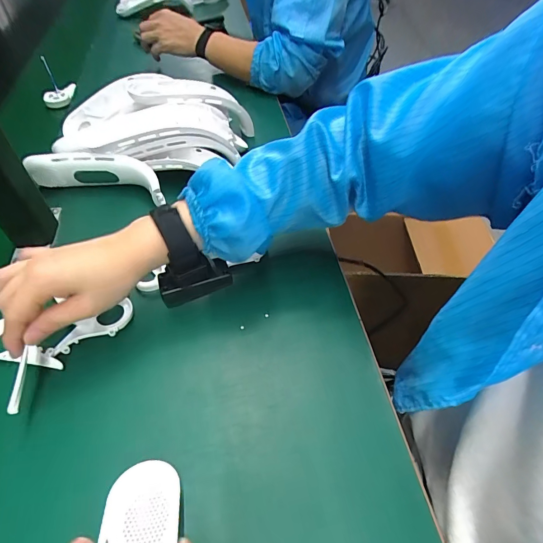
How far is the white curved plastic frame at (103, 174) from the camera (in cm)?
48.7
